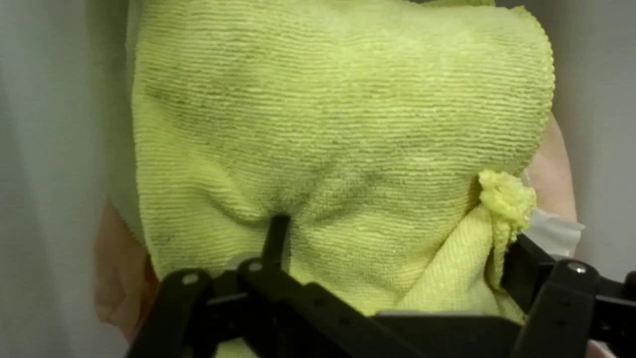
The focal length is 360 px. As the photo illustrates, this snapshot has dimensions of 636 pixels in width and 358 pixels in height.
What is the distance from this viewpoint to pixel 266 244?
0.435 feet

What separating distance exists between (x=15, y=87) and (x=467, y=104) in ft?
0.536

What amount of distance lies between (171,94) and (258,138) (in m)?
0.036

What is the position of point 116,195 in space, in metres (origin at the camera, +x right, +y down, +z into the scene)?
(-0.093, 0.007, 0.168)

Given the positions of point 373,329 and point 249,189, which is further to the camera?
point 249,189

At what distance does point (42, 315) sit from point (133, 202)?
0.187ft

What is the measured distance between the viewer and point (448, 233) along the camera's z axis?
14.3 cm

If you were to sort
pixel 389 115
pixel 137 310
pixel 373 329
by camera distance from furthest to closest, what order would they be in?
pixel 137 310
pixel 389 115
pixel 373 329

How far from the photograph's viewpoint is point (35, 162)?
142 mm

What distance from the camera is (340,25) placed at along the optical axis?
13.4 cm

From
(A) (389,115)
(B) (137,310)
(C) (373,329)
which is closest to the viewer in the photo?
(C) (373,329)

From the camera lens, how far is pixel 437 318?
9.5 centimetres

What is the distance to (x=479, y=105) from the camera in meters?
0.128

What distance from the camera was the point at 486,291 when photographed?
14.1 cm

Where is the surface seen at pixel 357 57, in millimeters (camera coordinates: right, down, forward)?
(14, -44, 130)

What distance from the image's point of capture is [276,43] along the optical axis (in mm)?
128

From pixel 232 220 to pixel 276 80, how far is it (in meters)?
0.057

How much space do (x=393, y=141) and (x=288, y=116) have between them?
0.124ft

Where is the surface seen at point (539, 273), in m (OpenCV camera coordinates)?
(0.074, 0.031, 0.123)

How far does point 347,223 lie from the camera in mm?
142

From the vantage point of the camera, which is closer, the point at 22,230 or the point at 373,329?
the point at 373,329
